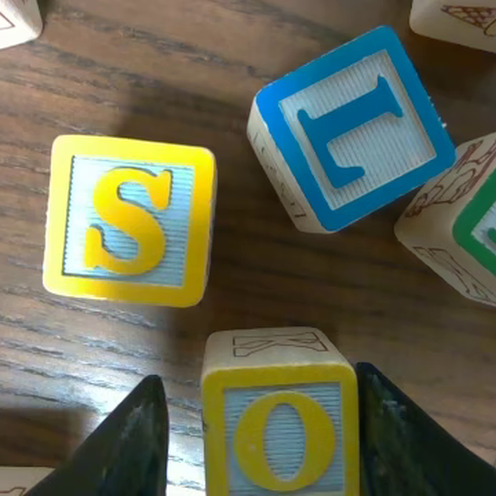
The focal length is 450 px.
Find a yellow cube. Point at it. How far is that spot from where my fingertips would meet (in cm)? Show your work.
Where the fingertips would meet: at (245, 410), depth ≈ 9.5 cm
Yellow cube: at (280, 383), depth ≈ 8.3 cm
Forward = object depth − fingertip depth = 8.3 − 9.5 = -1.2 cm
Right of the fingertips ≈ 0.6 cm
Down from the fingertips ≈ -0.9 cm
Total distance = √(forward² + right² + down²) = √((-1.2)² + 0.6² + (-0.9)²) = 1.6 cm
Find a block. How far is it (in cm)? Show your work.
Location: (347, 135)
Edge pixels: (310, 63), (385, 205)
Apparent size = √((385 − 310)² + (205 − 63)²) = 161 px
Physical size ≈ 3.0 cm
Depth = focal length × physical size / apparent size = 450 × 3.0 / 161 = 8.4 cm
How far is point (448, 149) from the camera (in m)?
0.08
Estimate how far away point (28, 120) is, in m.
0.11
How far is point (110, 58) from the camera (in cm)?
11.0
